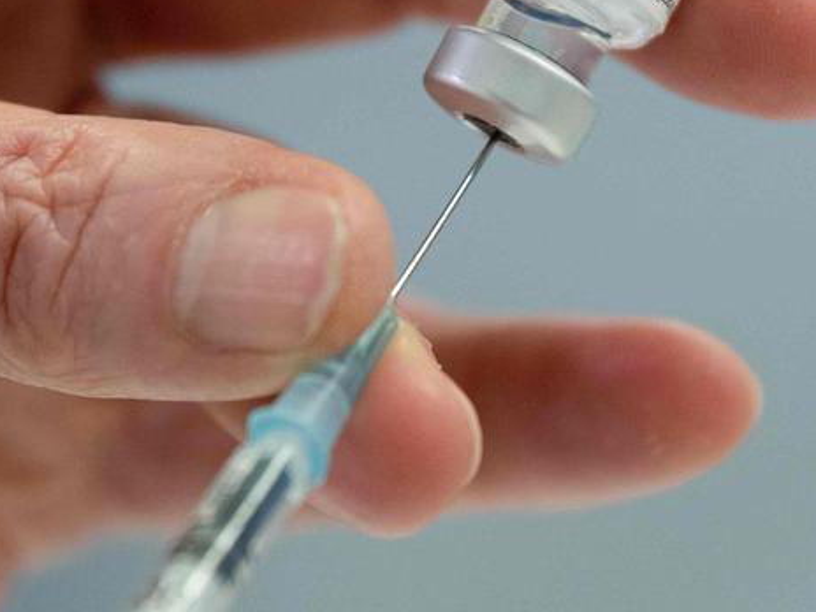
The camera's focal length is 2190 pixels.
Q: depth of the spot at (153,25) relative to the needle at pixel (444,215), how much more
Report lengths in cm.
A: 8.1
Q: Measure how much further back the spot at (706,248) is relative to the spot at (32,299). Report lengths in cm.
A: 10.6
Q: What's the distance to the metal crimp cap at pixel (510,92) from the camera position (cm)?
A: 17.0
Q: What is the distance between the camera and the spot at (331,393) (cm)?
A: 15.3
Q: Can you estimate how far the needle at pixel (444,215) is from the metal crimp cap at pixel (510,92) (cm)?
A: 1.3
